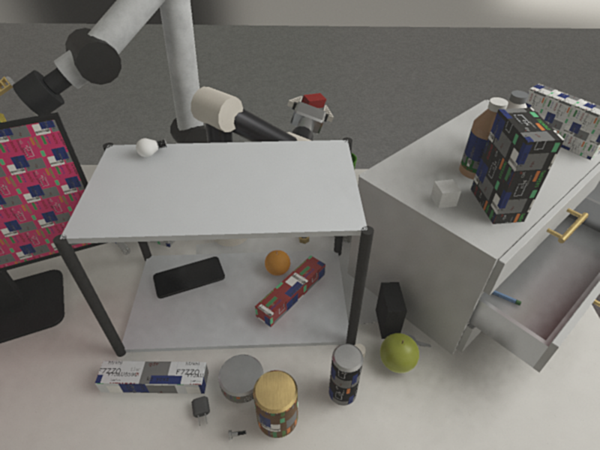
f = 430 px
Say whether the can @ 239,378 is located less than 200 cm from the camera that shot this. Answer yes or no. yes
Hey, which is nearer the camera, the block @ 314,100 or the point at 390,336? Answer in a sentence. Comparing the block @ 314,100 with the point at 390,336, the nearer to the camera is the point at 390,336.
How far back from the lens is the bulb @ 149,146? Answer in a sentence. The photo places the bulb @ 149,146 at a depth of 79.1 cm.
How far is the box @ 390,309 from where the picture was taken? Answer in a sentence. Looking through the camera, the box @ 390,309 is about 83.9 cm away.
What's the depth to the point at 239,366? Answer in a sentence. In this image, the depth of the point at 239,366 is roughly 82.0 cm.
How far apart, point to point, are the can @ 239,378 and the block @ 314,100? Answer in a sentence. A string stretched from the can @ 239,378 to the block @ 314,100 would measure 74.5 cm.
Given the point at 553,272 and the point at 148,253, return the one farther from the camera. Answer in a sentence. Between the point at 553,272 and the point at 148,253, the more distant from the lens is the point at 148,253.
Find the depth of the point at 159,1. Answer in a sentence. The camera sees the point at 159,1 at a depth of 92.8 cm.
